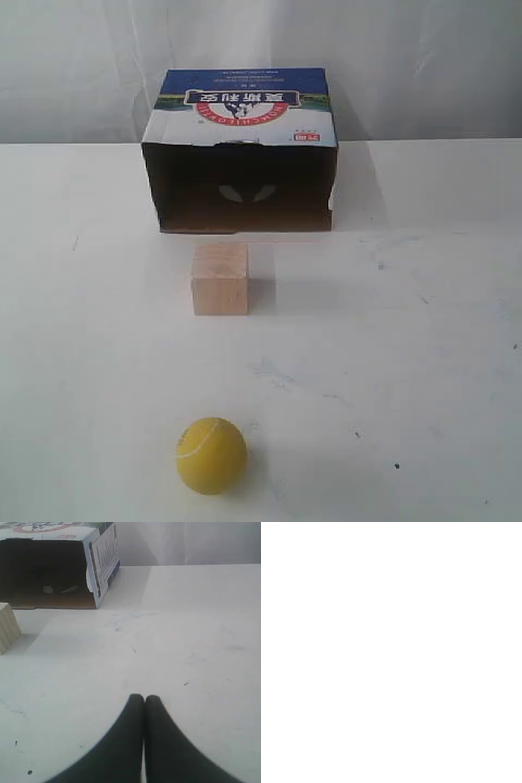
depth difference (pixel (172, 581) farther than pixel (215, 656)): 221 mm
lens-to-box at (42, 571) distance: 697 mm
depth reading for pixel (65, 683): 373 mm
